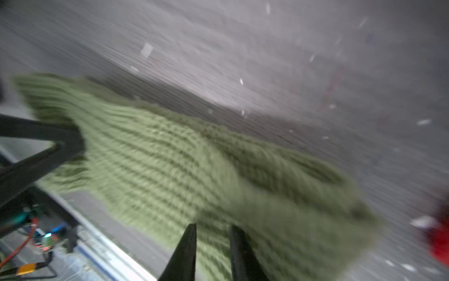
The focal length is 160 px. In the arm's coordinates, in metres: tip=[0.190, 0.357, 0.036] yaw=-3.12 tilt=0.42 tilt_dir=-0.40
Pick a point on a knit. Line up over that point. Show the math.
Knit: at (195, 183)
Where the gripper would land: (220, 230)
Error right in the picture ≈ -0.020 m
Error up in the picture ≈ 0.021 m
Picture right, in the arm's axes = (cos(yaw), sin(yaw)) = (cos(-3.12), sin(-3.12)) = (-1.000, -0.022)
Picture up, in the arm's axes = (-sin(yaw), cos(yaw)) = (0.022, -1.000)
Move = error right * picture right + error up * picture up = -0.020 * (-1.000, -0.022) + 0.021 * (0.022, -1.000) = (0.020, -0.021) m
New position = tip + move = (0.190, 0.357) + (0.020, -0.021) = (0.210, 0.336) m
Length of the move = sqrt(0.020^2 + (-0.021)^2) = 0.029 m
Lined up to begin with (within 0.02 m)? 0.029 >= 0.02, so no
